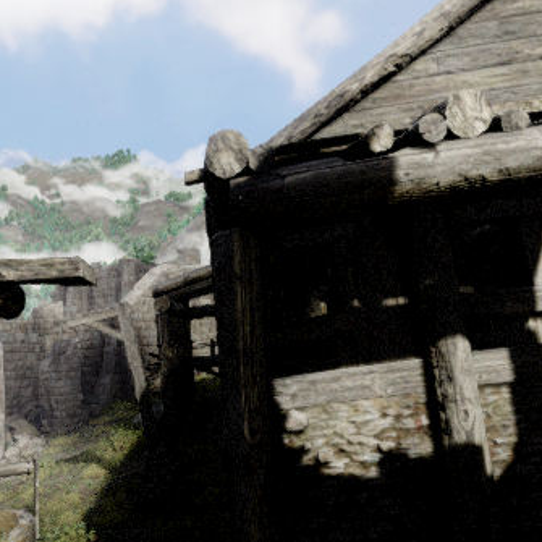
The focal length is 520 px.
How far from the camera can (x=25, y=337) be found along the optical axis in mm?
25938

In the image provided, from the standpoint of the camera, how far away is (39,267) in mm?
3172

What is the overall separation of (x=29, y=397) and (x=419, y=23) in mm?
25472

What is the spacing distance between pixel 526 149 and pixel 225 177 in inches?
104

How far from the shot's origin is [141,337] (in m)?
28.4

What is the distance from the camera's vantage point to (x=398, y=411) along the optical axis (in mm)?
6688

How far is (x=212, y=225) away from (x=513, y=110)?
11.4 feet

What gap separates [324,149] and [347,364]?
2.73 metres

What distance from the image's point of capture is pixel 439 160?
500 centimetres

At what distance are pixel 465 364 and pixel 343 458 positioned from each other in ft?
6.08

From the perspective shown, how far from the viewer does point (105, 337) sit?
1029 inches

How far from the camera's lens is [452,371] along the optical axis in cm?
652

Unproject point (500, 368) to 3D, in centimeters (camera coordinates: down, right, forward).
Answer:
(125, 278, 687)

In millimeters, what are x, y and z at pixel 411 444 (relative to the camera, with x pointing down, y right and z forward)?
(2195, 1704, 6630)

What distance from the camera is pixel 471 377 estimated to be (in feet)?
21.5

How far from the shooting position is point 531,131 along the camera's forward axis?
17.1 ft

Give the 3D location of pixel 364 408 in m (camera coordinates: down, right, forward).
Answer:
(1.77, 1.14, 6.68)
